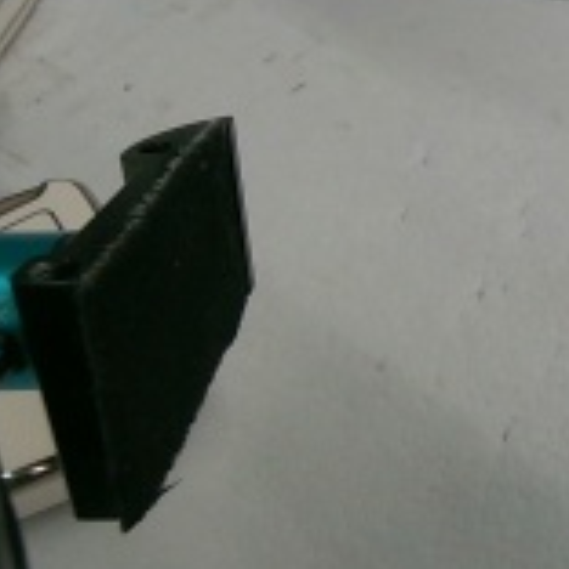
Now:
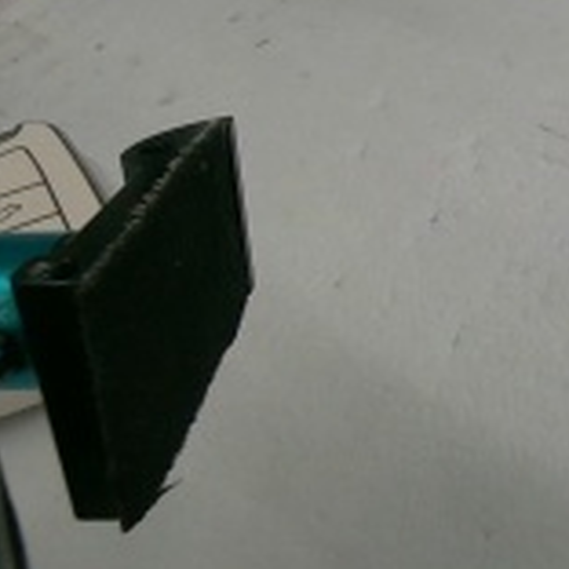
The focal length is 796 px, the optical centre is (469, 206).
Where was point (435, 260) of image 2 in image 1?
[483, 341]
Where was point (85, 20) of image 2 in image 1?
[113, 57]
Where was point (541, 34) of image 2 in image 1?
out of view
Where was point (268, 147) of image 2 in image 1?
[304, 206]
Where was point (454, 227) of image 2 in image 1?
[502, 303]
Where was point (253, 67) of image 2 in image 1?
[289, 114]
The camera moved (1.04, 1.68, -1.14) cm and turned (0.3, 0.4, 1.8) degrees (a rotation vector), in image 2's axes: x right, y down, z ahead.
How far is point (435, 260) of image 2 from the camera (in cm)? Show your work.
In image 1: (483, 341)
Lens distortion: small
With the camera's turn undone = (483, 341) rotated by (-0.3, -0.4, -1.8) degrees = (482, 345)
Shift in y = 345 - 260 = 85 px
Pixels from centre = 345 - 206 = 139 px
Depth = (focal length * move down - pixels from centre * move ahead) / shift = (796 * 1.68 - 139 * (-1.14)) / 85 = (1337.28 - (-158.46)) / 85 = 1495.74 / 85 = 17.6 cm
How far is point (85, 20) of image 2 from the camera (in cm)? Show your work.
In image 1: (113, 57)
Lens distortion: small
With the camera's turn undone = (113, 57) rotated by (-0.3, -0.4, -1.8) degrees = (102, 72)
Shift in y = 72 - 20 = 52 px
Pixels from centre = 72 - 206 = -134 px
Depth = (focal length * move down - pixels from centre * move ahead) / shift = (796 * 1.68 - (-134) * (-1.14)) / 52 = (1337.28 - 152.76) / 52 = 1184.52 / 52 = 22.8 cm
